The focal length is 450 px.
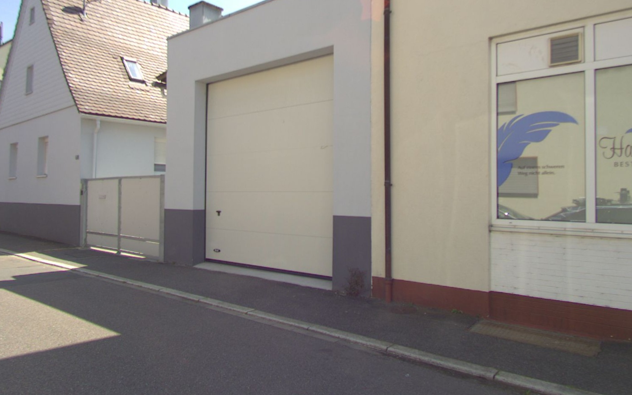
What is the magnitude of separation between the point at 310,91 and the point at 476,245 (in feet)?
11.9

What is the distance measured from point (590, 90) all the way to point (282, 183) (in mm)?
4627

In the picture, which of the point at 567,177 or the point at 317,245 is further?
the point at 317,245

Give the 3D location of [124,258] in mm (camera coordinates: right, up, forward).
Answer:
(-4717, -1462, 10759)

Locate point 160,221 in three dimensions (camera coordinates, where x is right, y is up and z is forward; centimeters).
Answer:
(-336, -52, 952)

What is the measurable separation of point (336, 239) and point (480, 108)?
2.88m

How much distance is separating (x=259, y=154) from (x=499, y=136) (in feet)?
13.7

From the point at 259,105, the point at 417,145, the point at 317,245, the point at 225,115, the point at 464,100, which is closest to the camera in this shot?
the point at 464,100

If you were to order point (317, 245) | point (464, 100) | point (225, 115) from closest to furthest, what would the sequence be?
point (464, 100) → point (317, 245) → point (225, 115)

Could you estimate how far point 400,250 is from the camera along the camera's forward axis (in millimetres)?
6283

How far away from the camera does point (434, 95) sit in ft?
19.7

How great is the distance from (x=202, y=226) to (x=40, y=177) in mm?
8685

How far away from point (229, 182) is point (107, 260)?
425 centimetres

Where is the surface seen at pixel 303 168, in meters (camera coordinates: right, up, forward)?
(-0.22, 0.48, 7.68)

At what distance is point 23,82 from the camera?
49.9ft

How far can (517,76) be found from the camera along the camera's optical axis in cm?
551

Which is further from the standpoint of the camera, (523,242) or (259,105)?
(259,105)

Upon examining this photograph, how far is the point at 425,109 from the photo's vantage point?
6071mm

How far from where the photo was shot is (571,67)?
17.1ft

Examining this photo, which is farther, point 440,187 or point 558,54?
point 440,187

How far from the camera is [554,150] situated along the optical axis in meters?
5.30

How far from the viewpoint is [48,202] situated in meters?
13.4

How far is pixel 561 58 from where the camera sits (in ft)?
17.2
